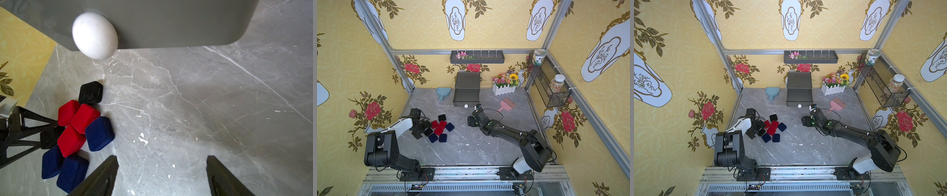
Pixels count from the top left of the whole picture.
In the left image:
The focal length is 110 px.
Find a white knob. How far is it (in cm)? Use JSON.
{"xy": [94, 35], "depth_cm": 7.2}
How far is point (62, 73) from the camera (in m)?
0.40
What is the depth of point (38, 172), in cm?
29.6
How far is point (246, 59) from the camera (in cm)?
20.9
